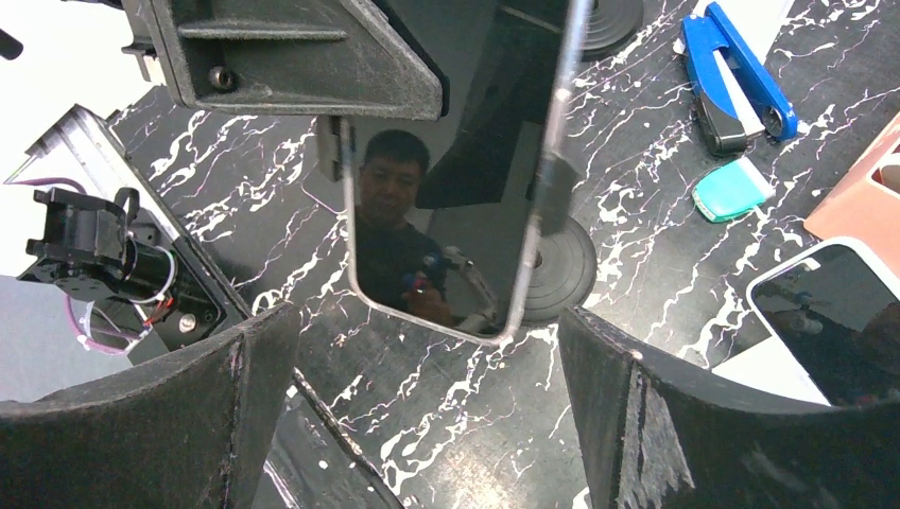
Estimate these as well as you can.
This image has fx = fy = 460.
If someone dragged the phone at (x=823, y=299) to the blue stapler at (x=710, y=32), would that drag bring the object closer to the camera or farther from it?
farther
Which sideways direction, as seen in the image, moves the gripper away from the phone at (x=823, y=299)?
left
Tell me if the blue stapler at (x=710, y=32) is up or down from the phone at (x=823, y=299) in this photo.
up
